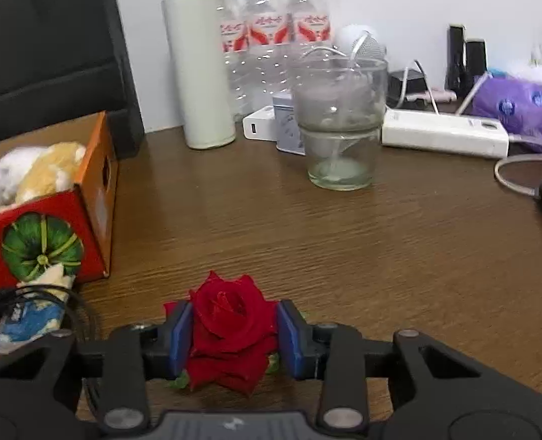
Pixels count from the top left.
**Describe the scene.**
A black gripper reaches toward a red fabric-like rose on a brown wood-grain table. Behind it are a clear cup, a white cylinder, plastic bottles and a white power strip with cables. An open box with a green and red pattern sits on the left.

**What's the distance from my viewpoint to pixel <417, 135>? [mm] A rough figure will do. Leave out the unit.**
370

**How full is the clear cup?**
Partly filled with clear liquid

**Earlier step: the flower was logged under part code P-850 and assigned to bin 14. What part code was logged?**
The logged part code was P-850.

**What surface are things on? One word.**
Table

